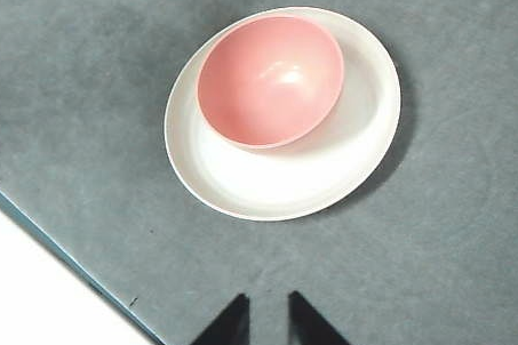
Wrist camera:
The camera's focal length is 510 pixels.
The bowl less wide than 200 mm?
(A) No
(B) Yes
(B) Yes
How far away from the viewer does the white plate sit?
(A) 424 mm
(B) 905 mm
(A) 424 mm
